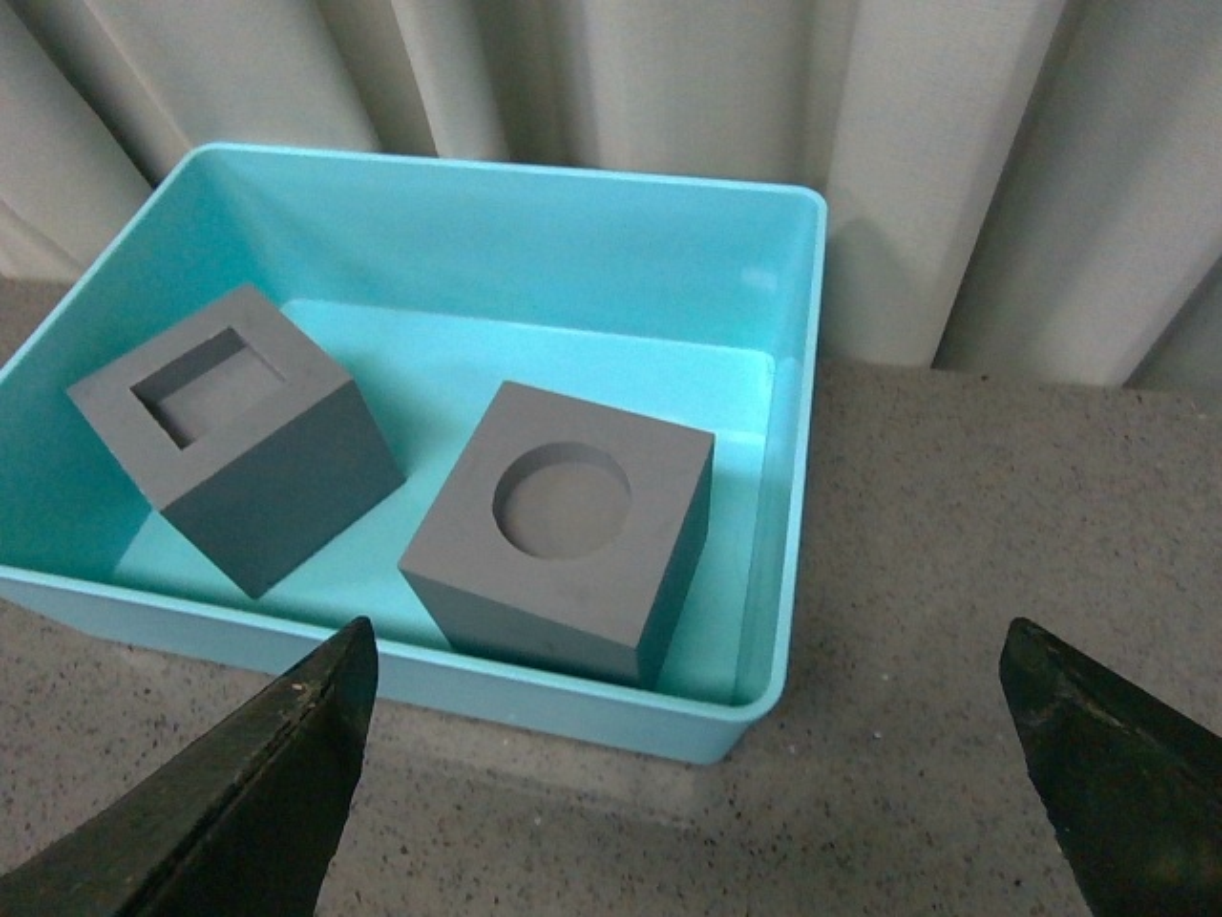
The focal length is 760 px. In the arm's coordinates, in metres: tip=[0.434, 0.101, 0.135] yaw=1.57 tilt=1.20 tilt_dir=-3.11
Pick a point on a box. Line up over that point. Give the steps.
Box: at (249, 438)
Spot straight below the gripper: (688, 912)
Offset right in the picture ≈ -0.165 m
Offset up in the picture ≈ 0.152 m
Picture right, in the arm's axes = (cos(yaw), sin(yaw)) = (cos(1.57), sin(1.57)) = (0.001, 1.000)
Picture up, in the arm's axes = (-sin(yaw), cos(yaw)) = (-1.000, 0.001)
Move = offset right × picture right + offset up × picture up = -0.165 × (0.001, 1.000) + 0.152 × (-1.000, 0.001) = (-0.152, -0.165) m
Target = tip + move = (0.434, 0.101) + (-0.152, -0.165) = (0.282, -0.064) m
Distance to move = √((-0.152)² + (-0.165)²) = 0.224 m
Lined up before the move (within 0.02 m)? 0.224 ≥ 0.02, so no
